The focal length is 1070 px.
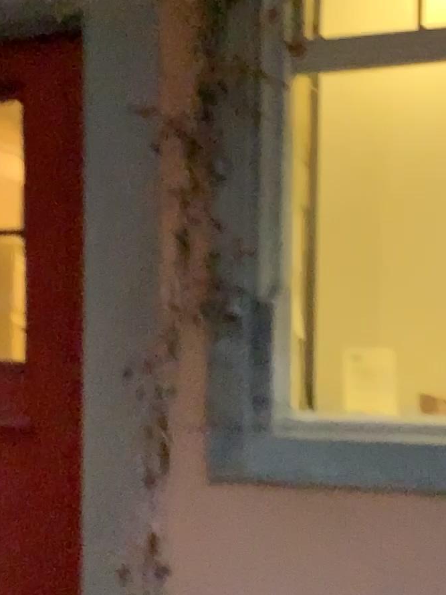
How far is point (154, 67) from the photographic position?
280 centimetres

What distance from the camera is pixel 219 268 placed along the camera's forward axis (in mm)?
2727

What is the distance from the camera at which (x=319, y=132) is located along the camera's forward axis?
3.52 metres

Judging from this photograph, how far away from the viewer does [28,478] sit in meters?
3.12

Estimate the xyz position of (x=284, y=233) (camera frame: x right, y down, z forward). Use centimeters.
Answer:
(17, -17, 290)

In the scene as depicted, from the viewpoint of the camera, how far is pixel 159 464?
2.73m

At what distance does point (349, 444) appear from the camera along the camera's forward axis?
257cm

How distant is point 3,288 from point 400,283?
194 centimetres

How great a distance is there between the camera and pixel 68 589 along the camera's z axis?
3066mm

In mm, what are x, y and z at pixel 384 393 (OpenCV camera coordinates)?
(502, 298, 3307)

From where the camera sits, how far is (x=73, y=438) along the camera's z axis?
3.08m

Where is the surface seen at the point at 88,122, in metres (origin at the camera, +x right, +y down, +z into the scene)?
(-0.37, -0.47, 2.99)

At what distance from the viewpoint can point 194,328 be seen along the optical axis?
8.97 ft
